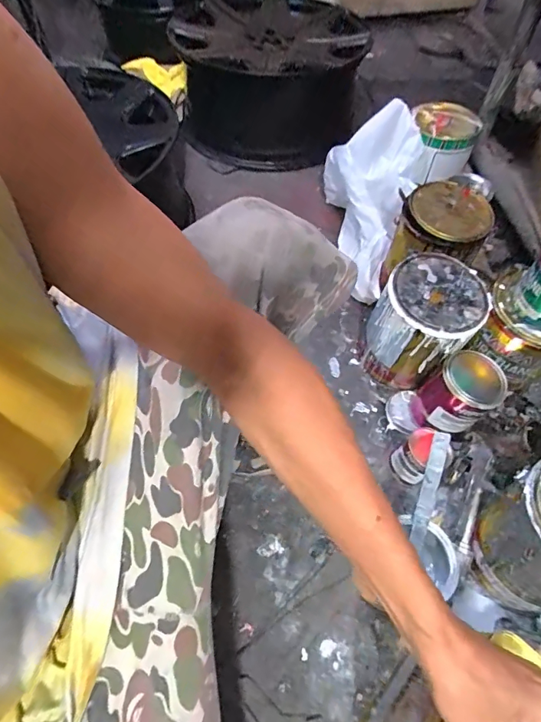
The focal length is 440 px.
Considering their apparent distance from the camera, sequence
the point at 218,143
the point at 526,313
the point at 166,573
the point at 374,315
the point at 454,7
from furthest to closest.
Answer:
the point at 454,7
the point at 218,143
the point at 374,315
the point at 526,313
the point at 166,573

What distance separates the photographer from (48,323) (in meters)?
0.237

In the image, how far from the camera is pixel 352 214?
941mm

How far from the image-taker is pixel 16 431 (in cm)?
26.2

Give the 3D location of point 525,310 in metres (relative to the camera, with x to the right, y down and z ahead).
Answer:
(0.404, -0.080, 0.694)

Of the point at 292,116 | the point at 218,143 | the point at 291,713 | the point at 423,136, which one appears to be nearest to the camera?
the point at 291,713

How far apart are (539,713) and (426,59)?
8.430ft

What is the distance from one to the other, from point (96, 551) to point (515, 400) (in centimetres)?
81.5

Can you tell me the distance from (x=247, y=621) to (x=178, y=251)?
58.2 centimetres

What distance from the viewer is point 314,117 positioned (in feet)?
3.571

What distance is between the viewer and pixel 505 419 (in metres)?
0.850

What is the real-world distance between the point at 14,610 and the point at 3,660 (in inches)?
1.30

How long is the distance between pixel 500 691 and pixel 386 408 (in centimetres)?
57.8

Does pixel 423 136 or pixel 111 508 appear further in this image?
pixel 423 136

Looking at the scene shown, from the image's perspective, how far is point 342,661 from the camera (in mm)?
610

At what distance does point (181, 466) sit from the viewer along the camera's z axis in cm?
36.5

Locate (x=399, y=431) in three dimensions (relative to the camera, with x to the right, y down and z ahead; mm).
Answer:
(242, 131, 819)

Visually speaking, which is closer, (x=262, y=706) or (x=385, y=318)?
(x=262, y=706)

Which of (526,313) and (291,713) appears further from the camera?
(526,313)

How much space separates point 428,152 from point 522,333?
0.520 metres

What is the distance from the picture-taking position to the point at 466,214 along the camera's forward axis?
834mm

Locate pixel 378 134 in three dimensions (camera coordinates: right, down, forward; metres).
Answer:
(0.224, -0.470, 0.909)

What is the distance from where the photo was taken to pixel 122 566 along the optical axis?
360mm
